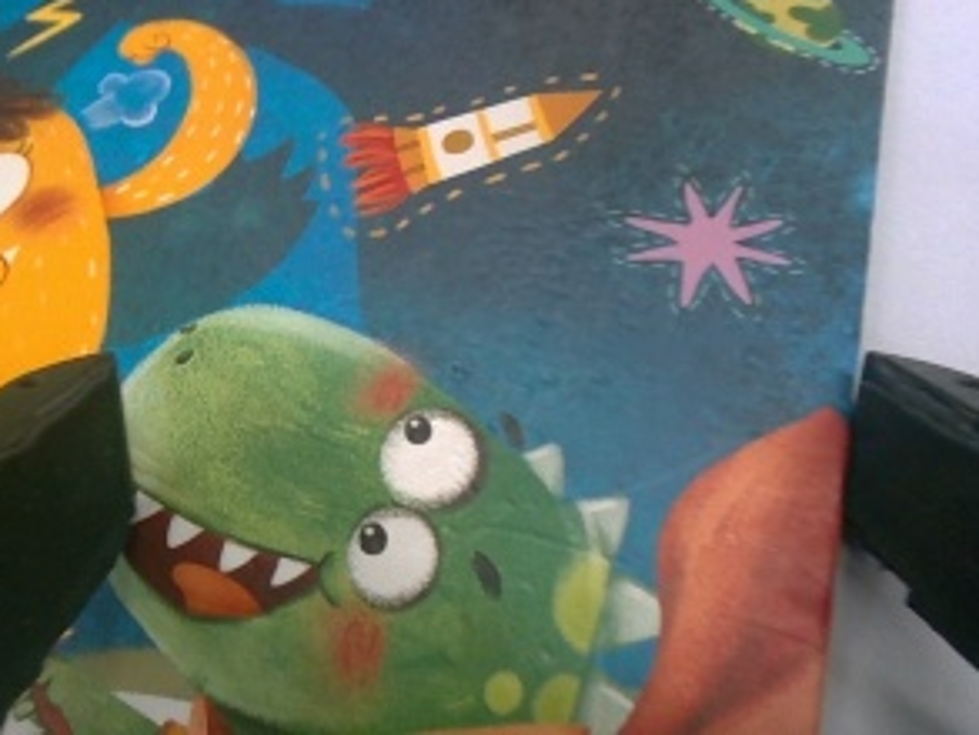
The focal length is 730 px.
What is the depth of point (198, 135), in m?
0.111
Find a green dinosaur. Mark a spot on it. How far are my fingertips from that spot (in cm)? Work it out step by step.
Where the fingertips would meet: pixel (473, 375), depth ≈ 11.2 cm
Green dinosaur: pixel (365, 579), depth ≈ 8.2 cm
Ahead = object depth - fingertip depth = 8.2 - 11.2 = -3.0 cm
Right of the fingertips ≈ -1.5 cm
Down from the fingertips ≈ 2.1 cm
Straight-line distance = √(ahead² + right² + down²) = √((-3.0)² + (-1.5)² + 2.1²) = 4.0 cm
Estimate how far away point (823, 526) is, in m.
0.080
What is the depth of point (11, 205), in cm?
10.8
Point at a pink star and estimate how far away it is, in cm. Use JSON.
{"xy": [710, 238], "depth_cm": 9.6}
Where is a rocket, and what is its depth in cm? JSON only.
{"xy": [399, 158], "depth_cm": 10.5}
